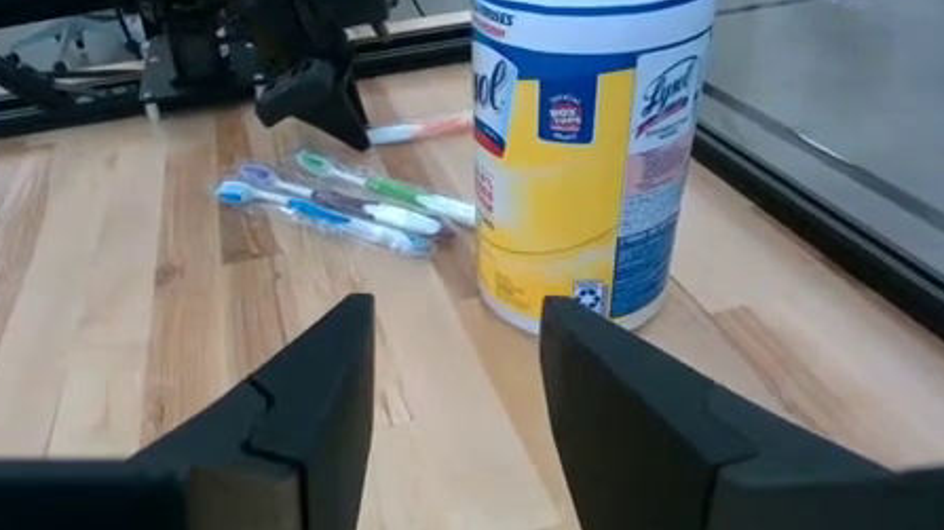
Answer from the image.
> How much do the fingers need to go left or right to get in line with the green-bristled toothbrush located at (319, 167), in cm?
Left 6.9cm.
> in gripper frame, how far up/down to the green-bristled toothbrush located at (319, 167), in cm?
Down 10.7cm.
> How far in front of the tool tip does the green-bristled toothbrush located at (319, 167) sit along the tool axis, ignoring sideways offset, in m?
0.421m.
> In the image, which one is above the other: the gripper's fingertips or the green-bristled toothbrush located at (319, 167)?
The green-bristled toothbrush located at (319, 167).
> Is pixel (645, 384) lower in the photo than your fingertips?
Yes.
